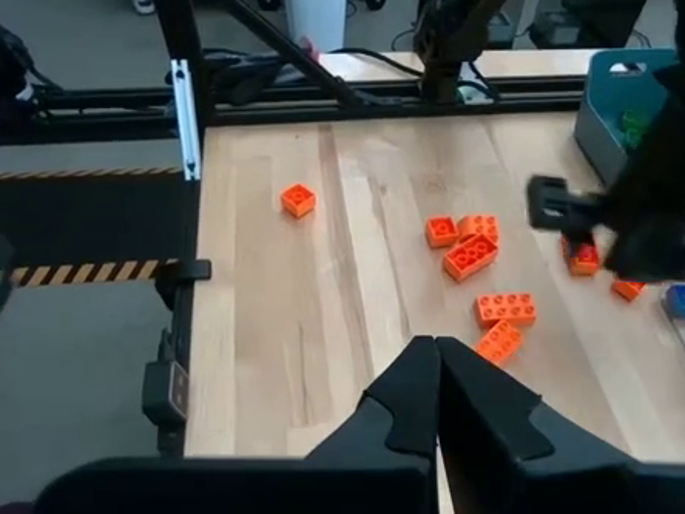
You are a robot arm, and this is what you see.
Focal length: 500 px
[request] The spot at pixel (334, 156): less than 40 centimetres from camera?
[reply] No.
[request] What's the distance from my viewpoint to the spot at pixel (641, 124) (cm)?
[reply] 72.0 centimetres.
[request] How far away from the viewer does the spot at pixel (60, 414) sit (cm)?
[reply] 136.2 centimetres.
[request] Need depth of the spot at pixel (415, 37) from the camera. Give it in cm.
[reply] 72.8 centimetres.
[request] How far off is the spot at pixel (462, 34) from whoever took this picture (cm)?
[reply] 65.5 centimetres.
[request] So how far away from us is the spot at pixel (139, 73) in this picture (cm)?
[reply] 224.5 centimetres.
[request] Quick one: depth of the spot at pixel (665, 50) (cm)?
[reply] 69.4 centimetres.
